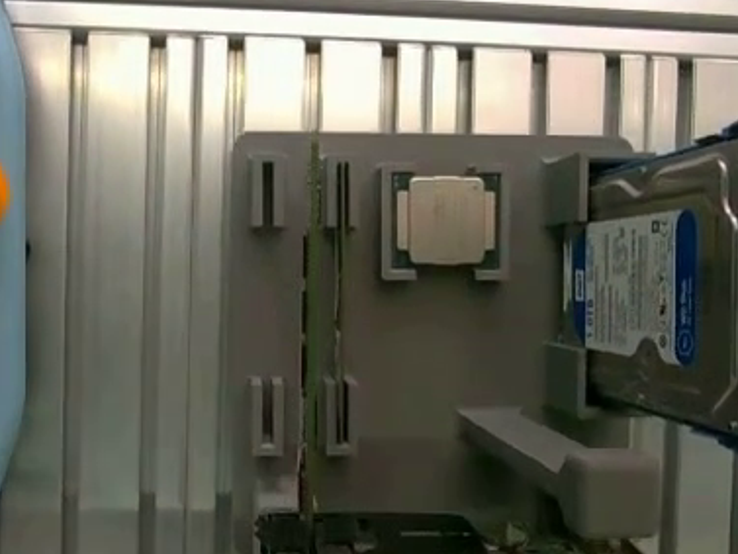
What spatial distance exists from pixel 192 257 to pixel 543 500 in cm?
22.1

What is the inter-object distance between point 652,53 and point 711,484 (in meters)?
0.234

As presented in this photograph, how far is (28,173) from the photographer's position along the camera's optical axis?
373mm

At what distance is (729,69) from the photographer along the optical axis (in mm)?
441

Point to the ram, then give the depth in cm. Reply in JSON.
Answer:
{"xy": [322, 280], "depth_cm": 39.0}

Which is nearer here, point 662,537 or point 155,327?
point 155,327

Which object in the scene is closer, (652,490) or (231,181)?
(652,490)

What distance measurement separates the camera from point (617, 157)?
0.379 m

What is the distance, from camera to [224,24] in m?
0.393

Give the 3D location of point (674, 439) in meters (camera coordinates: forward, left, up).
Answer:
(0.434, -0.163, -0.088)

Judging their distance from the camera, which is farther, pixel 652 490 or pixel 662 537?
pixel 662 537

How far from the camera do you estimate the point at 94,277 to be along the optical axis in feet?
1.247

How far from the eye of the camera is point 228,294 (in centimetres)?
39.2

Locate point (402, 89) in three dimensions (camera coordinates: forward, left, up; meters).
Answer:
(0.409, -0.016, 0.098)

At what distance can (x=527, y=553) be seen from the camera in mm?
356

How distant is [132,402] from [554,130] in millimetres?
262

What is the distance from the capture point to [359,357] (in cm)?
39.5

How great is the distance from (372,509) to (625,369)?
0.142 m
